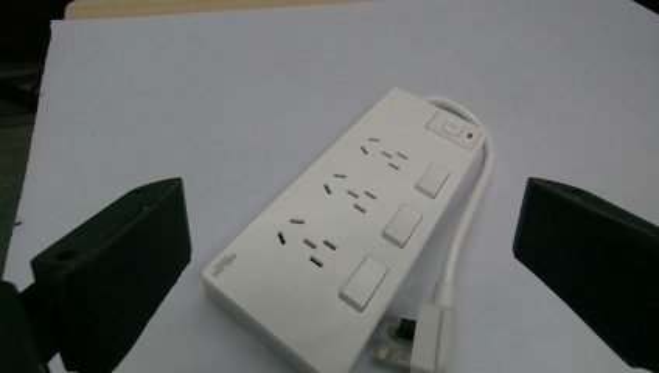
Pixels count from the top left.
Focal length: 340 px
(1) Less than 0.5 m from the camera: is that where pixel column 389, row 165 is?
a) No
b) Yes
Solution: b) Yes
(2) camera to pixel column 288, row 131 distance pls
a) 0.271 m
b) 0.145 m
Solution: a) 0.271 m
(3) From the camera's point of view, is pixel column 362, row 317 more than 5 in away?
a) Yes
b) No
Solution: a) Yes
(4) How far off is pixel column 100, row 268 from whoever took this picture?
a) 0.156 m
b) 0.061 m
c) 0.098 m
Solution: b) 0.061 m
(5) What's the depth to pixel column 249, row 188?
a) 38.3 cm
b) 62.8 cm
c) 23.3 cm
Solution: c) 23.3 cm
